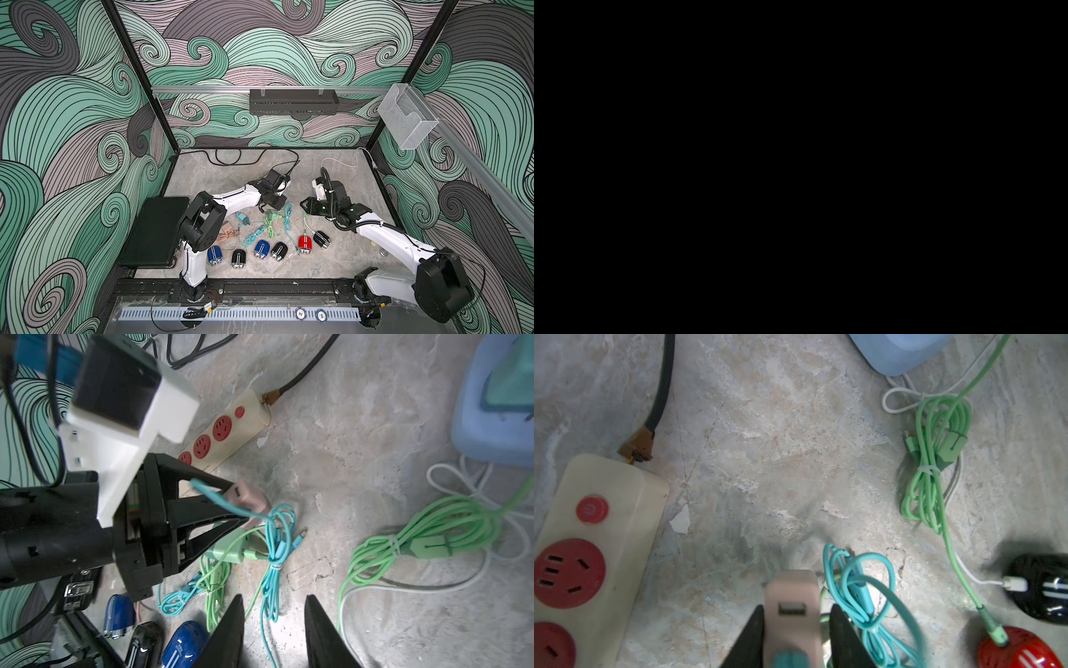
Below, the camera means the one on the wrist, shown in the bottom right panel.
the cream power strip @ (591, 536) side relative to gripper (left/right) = left
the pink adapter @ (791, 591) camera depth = 8 cm
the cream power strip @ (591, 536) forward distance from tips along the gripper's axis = 3 cm
